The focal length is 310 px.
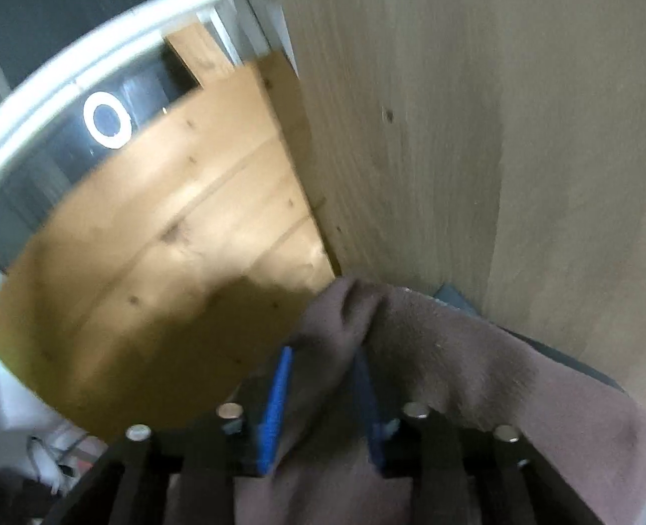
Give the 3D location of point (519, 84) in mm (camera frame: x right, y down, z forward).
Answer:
(98, -90, 111)

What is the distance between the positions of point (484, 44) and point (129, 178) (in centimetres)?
30.9

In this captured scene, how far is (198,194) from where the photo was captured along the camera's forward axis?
0.308 m

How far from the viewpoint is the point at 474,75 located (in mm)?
127

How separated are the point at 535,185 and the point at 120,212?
34.0 cm

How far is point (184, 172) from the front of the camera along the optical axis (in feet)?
0.956

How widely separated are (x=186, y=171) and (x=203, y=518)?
1.037ft

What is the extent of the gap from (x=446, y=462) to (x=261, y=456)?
43 mm

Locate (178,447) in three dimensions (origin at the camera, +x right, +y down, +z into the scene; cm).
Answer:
(-3.6, 4.6, 6.1)

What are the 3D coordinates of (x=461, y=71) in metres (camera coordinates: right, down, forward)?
(0.075, -0.104, 0.131)

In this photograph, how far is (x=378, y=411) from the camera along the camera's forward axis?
2.86 inches

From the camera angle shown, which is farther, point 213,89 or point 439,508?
point 213,89

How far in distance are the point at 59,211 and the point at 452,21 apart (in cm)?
34.7

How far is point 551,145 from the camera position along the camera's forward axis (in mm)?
117

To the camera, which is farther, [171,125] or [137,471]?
[171,125]

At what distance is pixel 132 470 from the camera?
4.7cm

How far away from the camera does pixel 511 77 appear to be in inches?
4.39

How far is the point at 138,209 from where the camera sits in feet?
0.878

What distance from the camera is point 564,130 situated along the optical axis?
0.107 m

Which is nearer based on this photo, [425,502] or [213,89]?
[425,502]

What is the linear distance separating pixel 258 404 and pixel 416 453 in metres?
0.045
